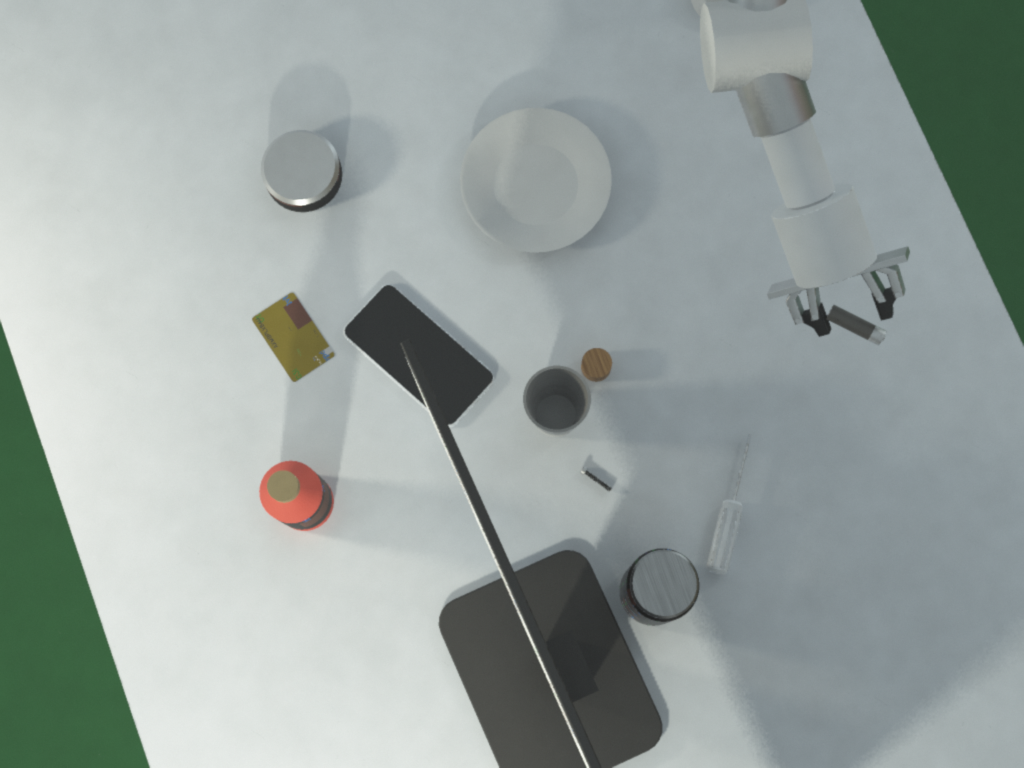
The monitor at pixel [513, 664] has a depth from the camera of 1.52 m.
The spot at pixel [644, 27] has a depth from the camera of 1.66 m.
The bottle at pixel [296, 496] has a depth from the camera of 1.43 m.
